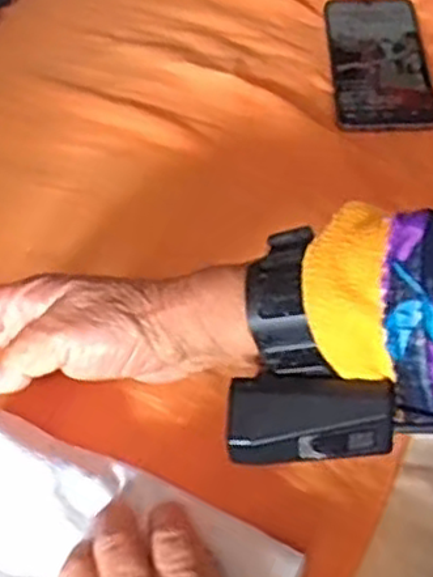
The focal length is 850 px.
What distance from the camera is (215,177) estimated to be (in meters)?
0.599

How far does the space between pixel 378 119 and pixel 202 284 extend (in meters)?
0.303

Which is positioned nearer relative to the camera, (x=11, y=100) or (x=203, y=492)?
(x=203, y=492)

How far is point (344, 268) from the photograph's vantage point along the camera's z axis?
35.5 cm

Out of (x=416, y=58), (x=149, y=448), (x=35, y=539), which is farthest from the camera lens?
(x=416, y=58)

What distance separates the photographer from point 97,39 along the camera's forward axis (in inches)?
29.04

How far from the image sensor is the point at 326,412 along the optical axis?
35.7 cm

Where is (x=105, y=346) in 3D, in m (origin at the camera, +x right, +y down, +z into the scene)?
(-0.050, 0.026, 0.387)

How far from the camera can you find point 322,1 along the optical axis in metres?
0.737

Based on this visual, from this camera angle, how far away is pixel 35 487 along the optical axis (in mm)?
420

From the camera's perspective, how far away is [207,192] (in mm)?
592

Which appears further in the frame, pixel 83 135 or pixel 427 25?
pixel 427 25

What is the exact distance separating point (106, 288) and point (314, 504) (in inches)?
6.12

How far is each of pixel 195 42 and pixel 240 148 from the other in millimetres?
151

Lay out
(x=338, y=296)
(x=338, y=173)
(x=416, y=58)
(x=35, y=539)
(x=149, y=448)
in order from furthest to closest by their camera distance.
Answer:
(x=416, y=58)
(x=338, y=173)
(x=149, y=448)
(x=35, y=539)
(x=338, y=296)

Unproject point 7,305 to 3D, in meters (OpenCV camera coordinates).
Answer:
(-0.101, 0.008, 0.412)

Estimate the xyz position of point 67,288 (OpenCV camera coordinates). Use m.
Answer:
(-0.069, 0.000, 0.396)

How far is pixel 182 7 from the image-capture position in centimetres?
75.8

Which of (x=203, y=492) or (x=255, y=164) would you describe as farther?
(x=255, y=164)

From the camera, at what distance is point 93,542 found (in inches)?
15.13

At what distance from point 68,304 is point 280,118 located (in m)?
0.286

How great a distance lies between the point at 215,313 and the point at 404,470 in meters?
0.146

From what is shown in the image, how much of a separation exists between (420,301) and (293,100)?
13.30 inches
